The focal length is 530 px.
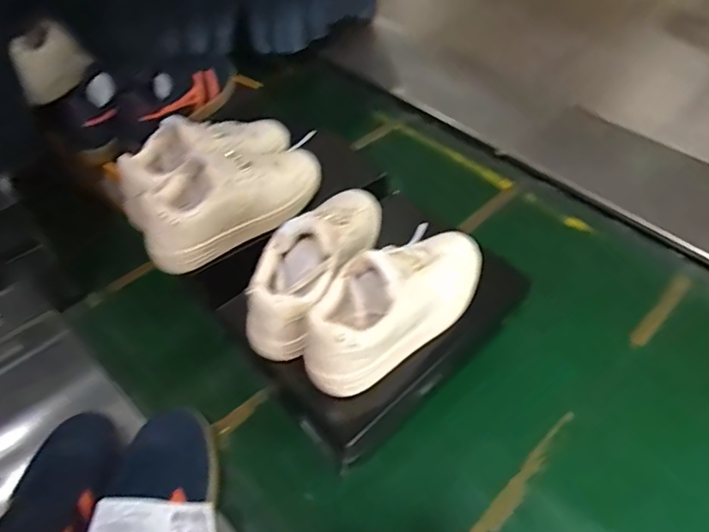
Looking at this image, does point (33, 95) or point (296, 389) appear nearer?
point (296, 389)

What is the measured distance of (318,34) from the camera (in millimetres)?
1137

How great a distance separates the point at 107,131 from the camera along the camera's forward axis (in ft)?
2.569

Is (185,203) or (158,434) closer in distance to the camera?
(158,434)

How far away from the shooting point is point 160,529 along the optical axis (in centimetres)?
48.2

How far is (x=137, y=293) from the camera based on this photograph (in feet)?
2.489

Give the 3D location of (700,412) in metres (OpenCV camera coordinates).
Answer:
(0.609, 0.257, 0.937)

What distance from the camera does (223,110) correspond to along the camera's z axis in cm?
88.7

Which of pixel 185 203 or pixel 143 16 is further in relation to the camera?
pixel 143 16

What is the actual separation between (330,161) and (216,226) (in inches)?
16.42

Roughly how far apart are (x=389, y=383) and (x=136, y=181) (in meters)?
0.400

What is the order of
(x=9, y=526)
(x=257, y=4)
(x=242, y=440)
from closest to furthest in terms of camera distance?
(x=9, y=526)
(x=242, y=440)
(x=257, y=4)

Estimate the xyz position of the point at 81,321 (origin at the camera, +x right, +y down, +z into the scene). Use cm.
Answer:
(-37.4, 7.6, 73.1)

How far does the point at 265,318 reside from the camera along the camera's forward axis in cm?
54.5

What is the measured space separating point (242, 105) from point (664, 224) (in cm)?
76.2

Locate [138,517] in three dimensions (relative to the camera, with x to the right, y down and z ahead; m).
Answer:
(-0.197, 0.229, 0.485)

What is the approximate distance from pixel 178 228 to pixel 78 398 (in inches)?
9.58

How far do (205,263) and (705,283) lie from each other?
75.2 cm

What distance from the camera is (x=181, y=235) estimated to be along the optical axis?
2.057 feet

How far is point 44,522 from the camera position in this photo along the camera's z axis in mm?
491

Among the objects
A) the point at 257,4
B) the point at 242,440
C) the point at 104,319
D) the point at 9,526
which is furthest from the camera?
the point at 257,4

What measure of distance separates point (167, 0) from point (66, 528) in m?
0.785

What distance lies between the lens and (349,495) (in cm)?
62.4
